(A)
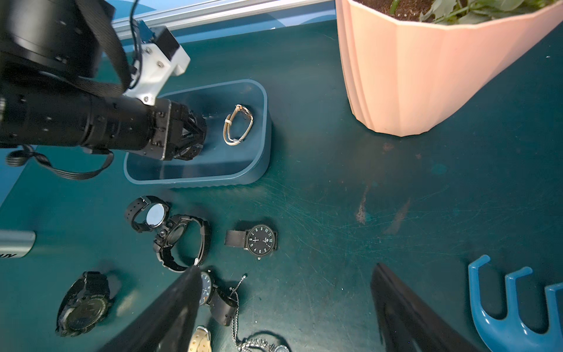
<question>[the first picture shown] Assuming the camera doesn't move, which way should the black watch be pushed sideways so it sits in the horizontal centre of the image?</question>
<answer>right</answer>
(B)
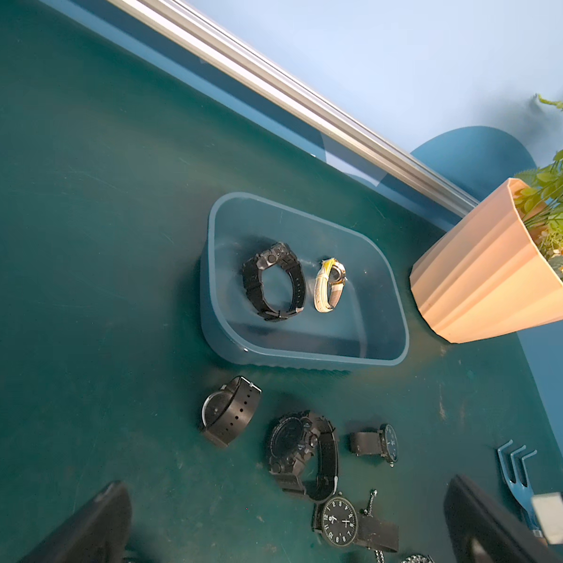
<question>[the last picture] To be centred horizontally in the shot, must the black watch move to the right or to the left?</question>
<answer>left</answer>
